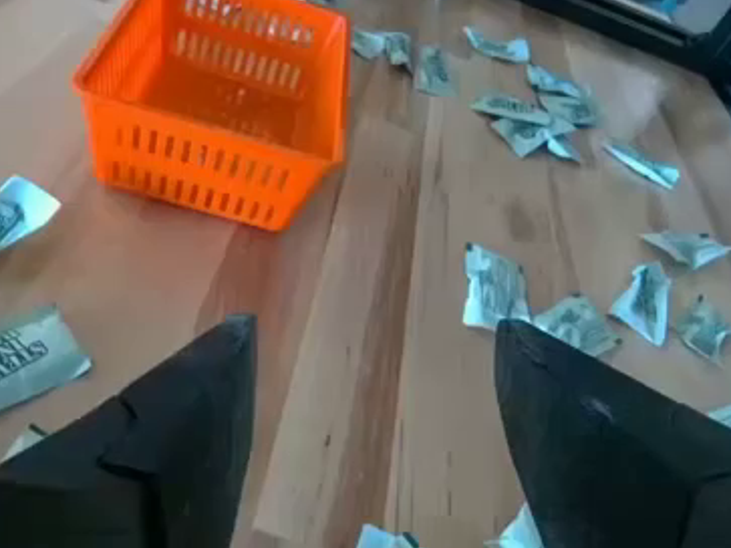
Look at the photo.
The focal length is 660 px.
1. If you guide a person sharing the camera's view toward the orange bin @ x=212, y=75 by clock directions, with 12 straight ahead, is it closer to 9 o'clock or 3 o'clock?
9 o'clock
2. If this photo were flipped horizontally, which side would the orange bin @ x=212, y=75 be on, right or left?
right
